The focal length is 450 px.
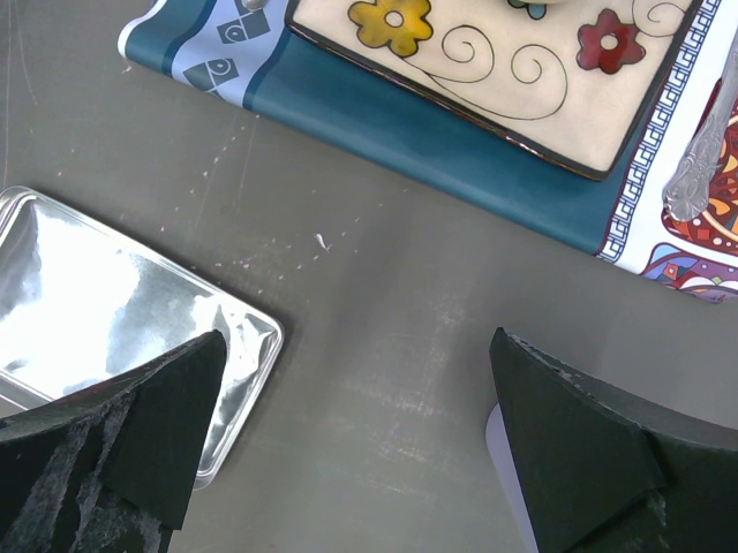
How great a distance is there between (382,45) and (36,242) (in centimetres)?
24.3

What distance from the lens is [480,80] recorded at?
26.5cm

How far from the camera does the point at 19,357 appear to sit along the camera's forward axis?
0.917ft

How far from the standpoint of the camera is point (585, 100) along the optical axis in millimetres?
264

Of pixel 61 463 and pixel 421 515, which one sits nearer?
pixel 61 463

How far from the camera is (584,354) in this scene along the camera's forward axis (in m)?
0.284

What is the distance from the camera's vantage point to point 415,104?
273 mm

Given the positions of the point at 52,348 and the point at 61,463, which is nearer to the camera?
the point at 61,463

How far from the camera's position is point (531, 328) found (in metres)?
0.283

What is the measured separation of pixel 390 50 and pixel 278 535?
306 mm

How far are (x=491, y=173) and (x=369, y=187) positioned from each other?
74 millimetres

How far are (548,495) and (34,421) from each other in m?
0.108

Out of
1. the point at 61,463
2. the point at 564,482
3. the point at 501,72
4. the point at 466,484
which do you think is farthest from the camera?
the point at 466,484

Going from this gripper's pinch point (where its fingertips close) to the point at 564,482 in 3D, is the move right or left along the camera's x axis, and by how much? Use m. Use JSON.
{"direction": "right", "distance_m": 0.046}

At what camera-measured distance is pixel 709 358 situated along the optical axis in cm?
28.4

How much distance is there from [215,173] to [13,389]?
0.186m

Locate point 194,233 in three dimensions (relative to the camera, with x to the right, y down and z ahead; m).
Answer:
(-0.109, -0.029, 0.281)

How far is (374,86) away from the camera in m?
0.274

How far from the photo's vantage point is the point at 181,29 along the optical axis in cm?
26.7

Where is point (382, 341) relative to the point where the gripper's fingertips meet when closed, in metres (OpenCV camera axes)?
(0.012, 0.018, 0.134)

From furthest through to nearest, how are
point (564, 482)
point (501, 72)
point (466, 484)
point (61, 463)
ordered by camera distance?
1. point (466, 484)
2. point (501, 72)
3. point (564, 482)
4. point (61, 463)

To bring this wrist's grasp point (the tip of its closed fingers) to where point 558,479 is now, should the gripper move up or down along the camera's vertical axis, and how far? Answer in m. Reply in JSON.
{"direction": "down", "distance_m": 0.025}

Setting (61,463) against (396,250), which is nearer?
(61,463)

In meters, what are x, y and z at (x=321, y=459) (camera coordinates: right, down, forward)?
(-0.030, 0.113, 0.285)

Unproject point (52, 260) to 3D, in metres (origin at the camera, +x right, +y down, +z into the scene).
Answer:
(-0.197, -0.012, 0.278)

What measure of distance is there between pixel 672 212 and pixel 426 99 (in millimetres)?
167

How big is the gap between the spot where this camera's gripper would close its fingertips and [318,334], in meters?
0.137
